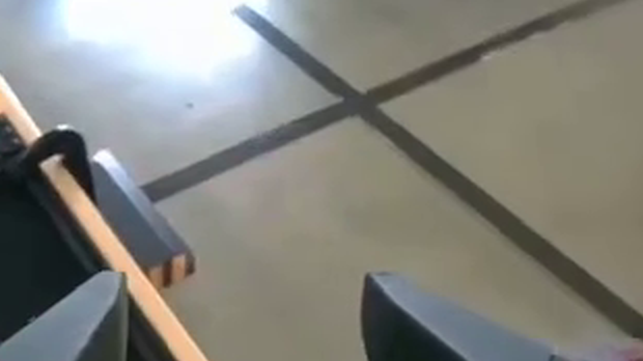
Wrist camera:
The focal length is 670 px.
Looking at this photo, what's the depth of the spot at pixel (328,252) (centimetres)? Digits only.

167

What's the length of the vector from the spot at pixel (328,252) to the spot at pixel (353,339) (centimetres)? Digits only.

24

Is the spot at pixel (548,5) or the spot at pixel (90,268) the nearer one?

spot at pixel (90,268)

What's the distance to the spot at pixel (166,59) from the camera position (centimetres)? Digits only.

217

Now find how far the spot at pixel (90,268) is from the spot at pixel (548,5). I need it in centimetres. Digits only.

234

The spot at pixel (77,15) is how far from the camera (centimetres)? Digits only.

231

Pick the farther one: the spot at pixel (610,154) or the spot at pixel (353,339).

spot at pixel (610,154)

